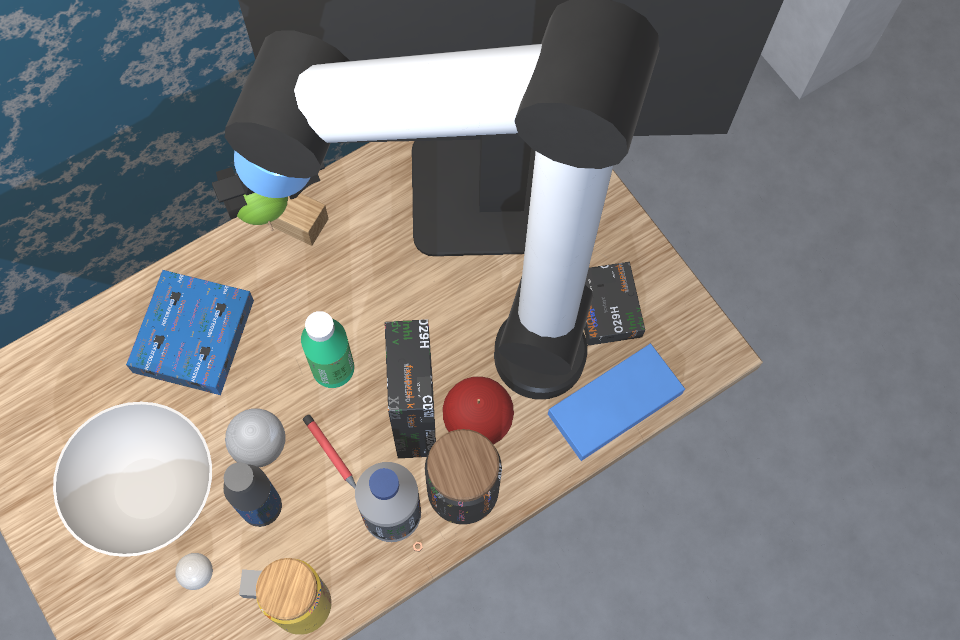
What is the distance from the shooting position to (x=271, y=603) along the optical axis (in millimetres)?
1163

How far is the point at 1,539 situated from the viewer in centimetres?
219.8

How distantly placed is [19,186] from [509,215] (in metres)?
0.694

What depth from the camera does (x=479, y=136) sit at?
1.328 m

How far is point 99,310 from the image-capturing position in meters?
1.407

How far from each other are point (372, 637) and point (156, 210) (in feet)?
2.835

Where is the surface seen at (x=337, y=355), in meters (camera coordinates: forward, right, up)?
(1.285, -0.156, -0.039)

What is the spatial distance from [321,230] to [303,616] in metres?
0.490

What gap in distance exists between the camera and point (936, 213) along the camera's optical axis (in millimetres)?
2469

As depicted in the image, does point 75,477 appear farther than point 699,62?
Yes

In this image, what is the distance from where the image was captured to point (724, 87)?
4.096 feet

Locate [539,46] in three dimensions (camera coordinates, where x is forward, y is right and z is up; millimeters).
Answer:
(837, 42, 195)

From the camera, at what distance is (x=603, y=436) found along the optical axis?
133.9cm

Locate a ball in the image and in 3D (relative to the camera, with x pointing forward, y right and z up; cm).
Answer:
[255,437], at (128.8, -24.6, -12.9)

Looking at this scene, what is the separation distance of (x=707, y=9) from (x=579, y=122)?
0.384 meters

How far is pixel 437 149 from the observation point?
1.480m

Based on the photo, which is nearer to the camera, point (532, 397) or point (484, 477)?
point (484, 477)

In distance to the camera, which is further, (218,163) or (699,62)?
(218,163)
